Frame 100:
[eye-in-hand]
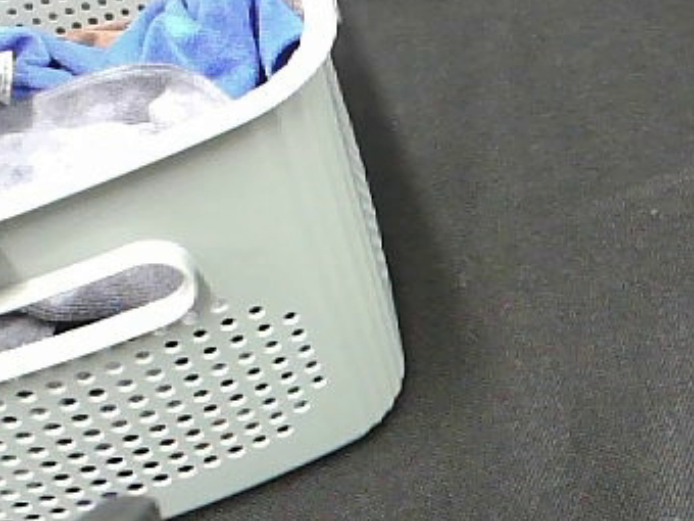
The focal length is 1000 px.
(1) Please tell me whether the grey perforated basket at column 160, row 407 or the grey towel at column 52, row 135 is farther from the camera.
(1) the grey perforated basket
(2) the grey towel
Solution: (2) the grey towel
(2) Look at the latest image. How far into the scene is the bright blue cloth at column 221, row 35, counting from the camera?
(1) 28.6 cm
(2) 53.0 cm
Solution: (2) 53.0 cm
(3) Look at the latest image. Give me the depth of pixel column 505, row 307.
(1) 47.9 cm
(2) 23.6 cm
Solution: (1) 47.9 cm
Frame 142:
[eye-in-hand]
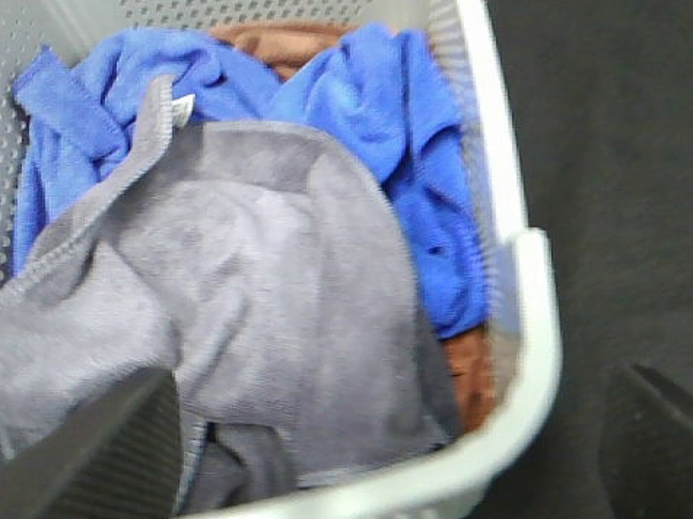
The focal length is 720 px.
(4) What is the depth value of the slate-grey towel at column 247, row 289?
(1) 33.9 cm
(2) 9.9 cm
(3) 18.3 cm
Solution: (1) 33.9 cm
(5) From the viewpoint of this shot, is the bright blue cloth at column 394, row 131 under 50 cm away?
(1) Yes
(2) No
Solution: (1) Yes
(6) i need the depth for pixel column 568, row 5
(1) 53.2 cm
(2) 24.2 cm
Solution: (1) 53.2 cm
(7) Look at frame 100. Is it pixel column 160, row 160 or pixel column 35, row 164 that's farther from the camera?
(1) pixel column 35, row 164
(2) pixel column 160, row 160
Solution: (1) pixel column 35, row 164
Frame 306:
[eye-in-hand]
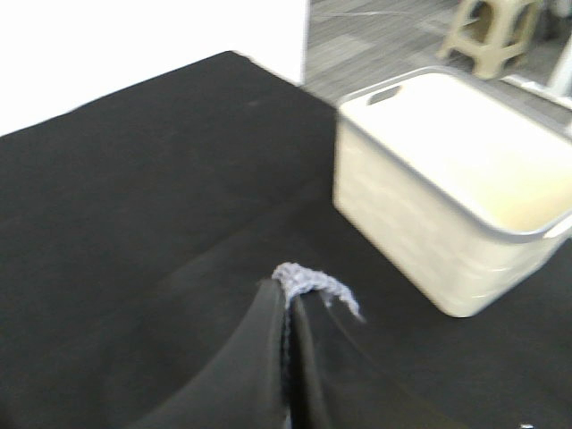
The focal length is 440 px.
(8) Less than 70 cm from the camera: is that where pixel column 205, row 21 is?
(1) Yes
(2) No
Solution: (2) No
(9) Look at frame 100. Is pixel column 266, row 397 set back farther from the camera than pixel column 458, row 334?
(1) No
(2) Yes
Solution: (1) No
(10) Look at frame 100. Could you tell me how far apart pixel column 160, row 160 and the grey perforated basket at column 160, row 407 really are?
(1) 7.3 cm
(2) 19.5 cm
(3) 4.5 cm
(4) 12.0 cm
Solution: (4) 12.0 cm
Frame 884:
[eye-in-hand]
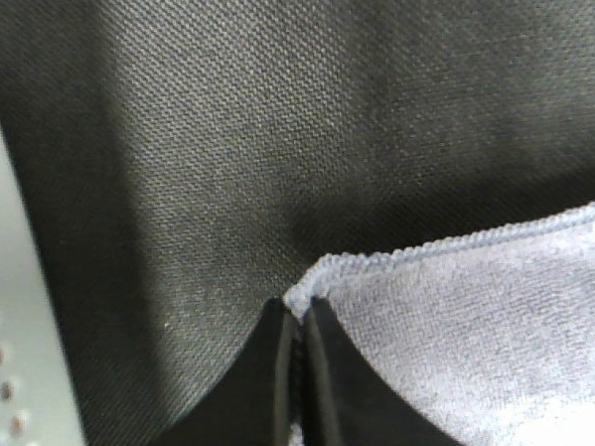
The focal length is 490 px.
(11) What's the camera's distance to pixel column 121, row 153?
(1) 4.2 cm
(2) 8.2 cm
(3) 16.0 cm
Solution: (3) 16.0 cm
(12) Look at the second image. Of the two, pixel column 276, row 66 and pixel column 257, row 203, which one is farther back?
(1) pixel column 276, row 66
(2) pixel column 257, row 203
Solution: (1) pixel column 276, row 66
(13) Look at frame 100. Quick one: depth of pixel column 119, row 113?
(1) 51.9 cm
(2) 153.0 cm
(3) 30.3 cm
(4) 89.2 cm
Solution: (1) 51.9 cm
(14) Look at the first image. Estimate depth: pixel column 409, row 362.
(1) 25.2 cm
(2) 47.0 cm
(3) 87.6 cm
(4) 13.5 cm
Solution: (2) 47.0 cm
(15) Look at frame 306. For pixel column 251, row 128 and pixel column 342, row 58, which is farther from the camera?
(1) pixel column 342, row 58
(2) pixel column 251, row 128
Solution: (1) pixel column 342, row 58
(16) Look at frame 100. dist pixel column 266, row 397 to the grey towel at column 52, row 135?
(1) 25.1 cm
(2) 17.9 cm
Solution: (2) 17.9 cm
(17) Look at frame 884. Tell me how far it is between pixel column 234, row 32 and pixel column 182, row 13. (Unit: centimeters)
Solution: 1.7 cm
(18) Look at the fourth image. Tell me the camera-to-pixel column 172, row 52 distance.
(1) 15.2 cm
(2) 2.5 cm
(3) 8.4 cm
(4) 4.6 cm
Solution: (1) 15.2 cm
